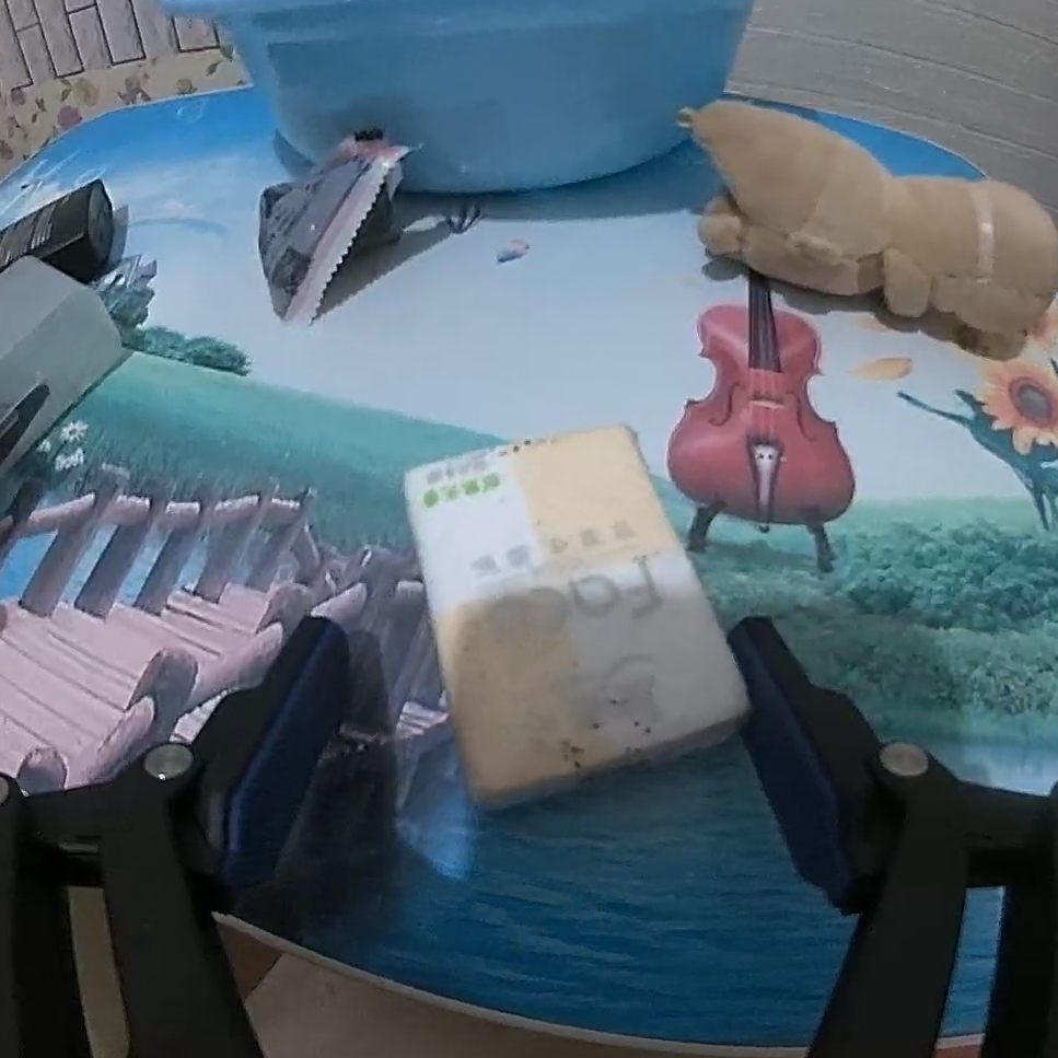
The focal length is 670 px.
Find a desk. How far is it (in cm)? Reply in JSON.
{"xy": [928, 585], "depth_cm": 12.8}
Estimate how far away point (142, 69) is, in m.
0.776
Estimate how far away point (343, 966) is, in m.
0.087
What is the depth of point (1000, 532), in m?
0.135
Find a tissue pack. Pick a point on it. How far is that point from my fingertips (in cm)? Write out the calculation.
Where the fingertips would meet: at (541, 632), depth: about 12.9 cm
Tissue pack: at (576, 627), depth: about 10.5 cm
Forward = object depth - fingertip depth = 10.5 - 12.9 = -2.4 cm
Right of the fingertips: about 0.5 cm
Down from the fingertips: about -0.8 cm
Total distance = sqrt(forward^2 + right^2 + down^2) = sqrt((-2.4)^2 + 0.5^2 + (-0.8)^2) = 2.6 cm
